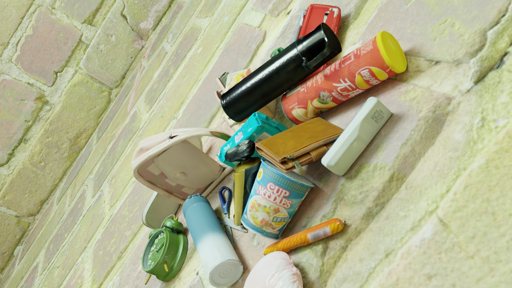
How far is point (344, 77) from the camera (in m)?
0.594
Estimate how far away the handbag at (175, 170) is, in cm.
82.1
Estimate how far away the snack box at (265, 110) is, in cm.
82.2
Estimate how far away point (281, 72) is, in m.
0.635
